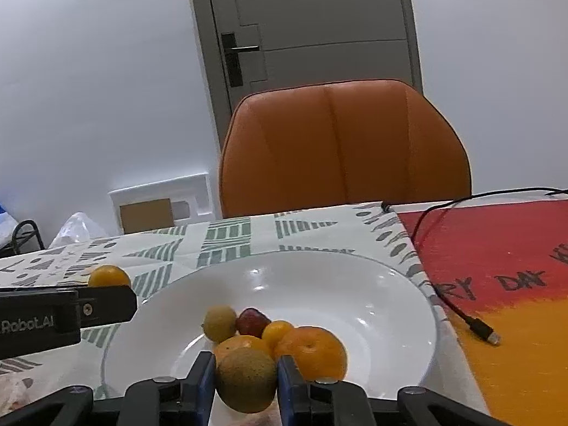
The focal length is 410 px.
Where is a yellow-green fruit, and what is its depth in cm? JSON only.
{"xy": [248, 371], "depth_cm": 12.1}
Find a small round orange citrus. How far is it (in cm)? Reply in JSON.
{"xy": [314, 348], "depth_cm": 21.5}
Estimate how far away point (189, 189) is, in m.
1.721
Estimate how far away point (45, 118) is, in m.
1.627
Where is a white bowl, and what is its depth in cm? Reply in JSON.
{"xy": [384, 324], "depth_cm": 25.1}
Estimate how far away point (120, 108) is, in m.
1.604
